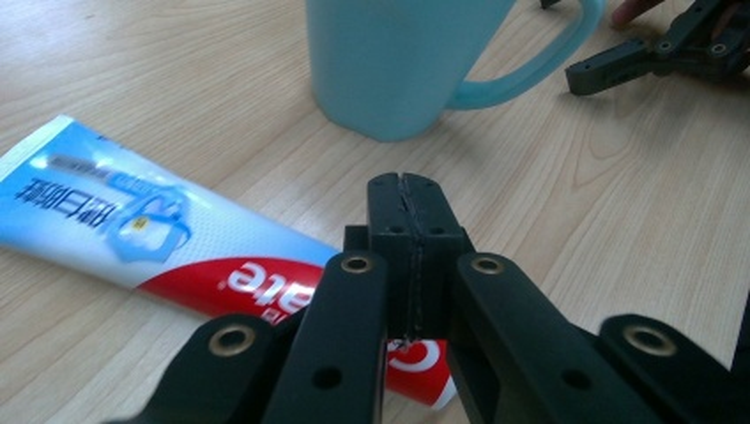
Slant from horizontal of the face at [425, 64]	85°
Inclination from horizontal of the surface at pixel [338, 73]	85°
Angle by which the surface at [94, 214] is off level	10°
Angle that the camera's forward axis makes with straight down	28°
